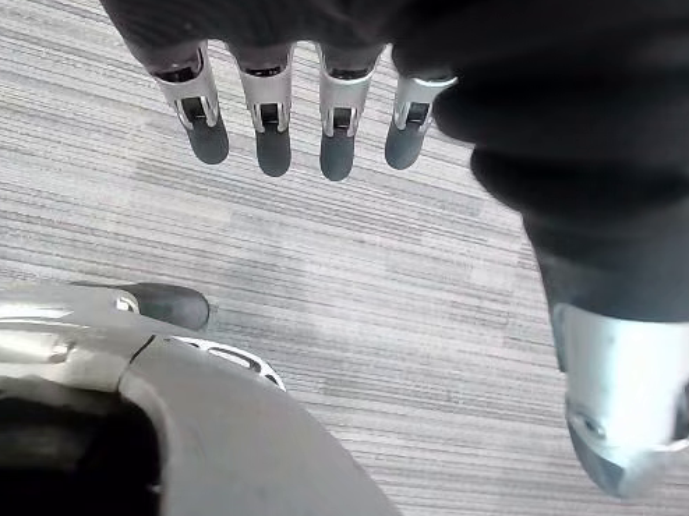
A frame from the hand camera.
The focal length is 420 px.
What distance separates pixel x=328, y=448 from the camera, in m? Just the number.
0.130
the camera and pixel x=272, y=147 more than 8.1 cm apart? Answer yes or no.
Yes
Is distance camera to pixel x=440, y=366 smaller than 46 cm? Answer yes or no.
No
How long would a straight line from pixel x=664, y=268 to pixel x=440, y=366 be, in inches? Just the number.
24.4
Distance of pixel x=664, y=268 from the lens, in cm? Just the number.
6.7
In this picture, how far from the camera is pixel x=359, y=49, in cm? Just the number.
9.8
